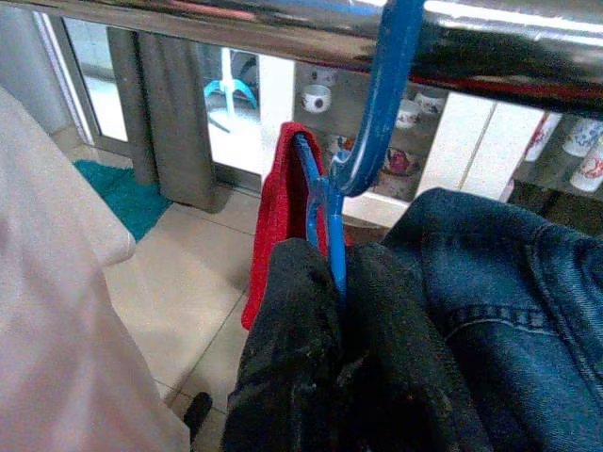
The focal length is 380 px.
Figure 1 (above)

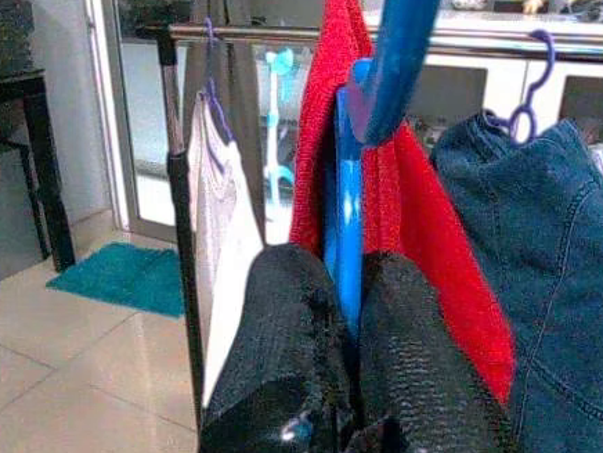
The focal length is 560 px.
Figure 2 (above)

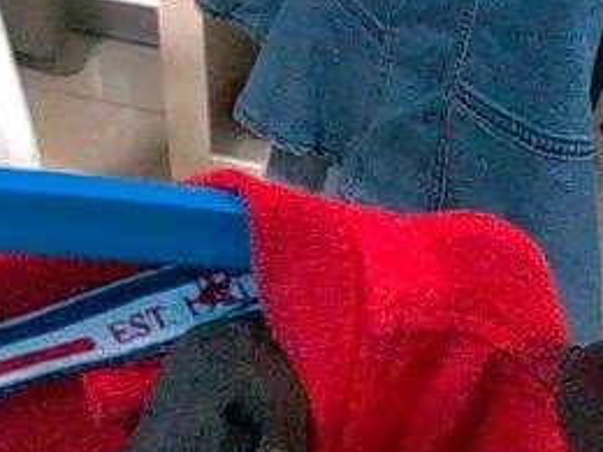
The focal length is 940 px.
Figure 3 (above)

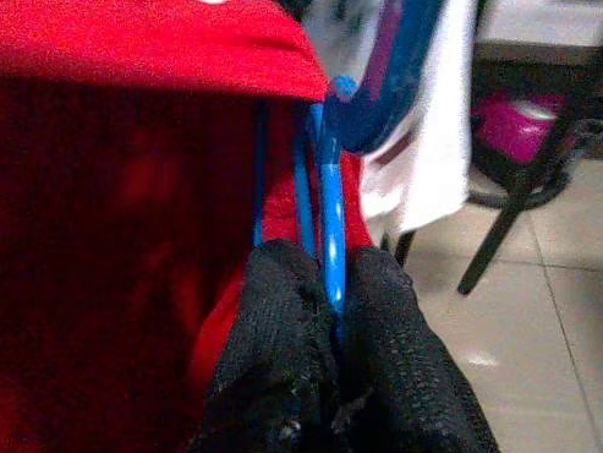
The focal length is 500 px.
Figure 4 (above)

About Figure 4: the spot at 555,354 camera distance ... 90 centimeters
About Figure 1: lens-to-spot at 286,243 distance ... 9 centimeters
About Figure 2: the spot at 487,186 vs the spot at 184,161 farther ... the spot at 184,161
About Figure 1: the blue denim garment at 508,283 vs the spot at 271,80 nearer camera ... the blue denim garment at 508,283
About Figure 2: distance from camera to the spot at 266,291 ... 8 centimeters
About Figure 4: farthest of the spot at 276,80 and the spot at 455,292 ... the spot at 455,292
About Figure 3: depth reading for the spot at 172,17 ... 108 centimeters
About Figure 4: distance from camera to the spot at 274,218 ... 13 centimeters
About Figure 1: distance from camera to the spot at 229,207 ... 132 centimeters
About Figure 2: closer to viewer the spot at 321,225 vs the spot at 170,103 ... the spot at 321,225
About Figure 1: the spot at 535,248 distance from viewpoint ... 14 centimeters
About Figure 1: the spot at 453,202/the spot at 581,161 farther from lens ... the spot at 581,161
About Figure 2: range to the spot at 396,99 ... 6 centimeters
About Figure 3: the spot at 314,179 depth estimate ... 64 centimeters
